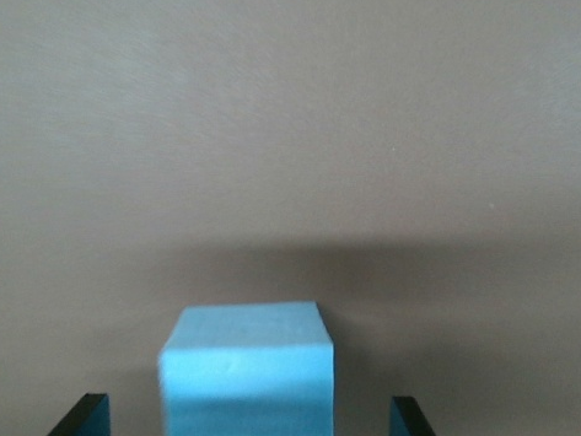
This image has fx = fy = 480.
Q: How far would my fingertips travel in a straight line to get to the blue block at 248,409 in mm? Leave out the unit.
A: 17
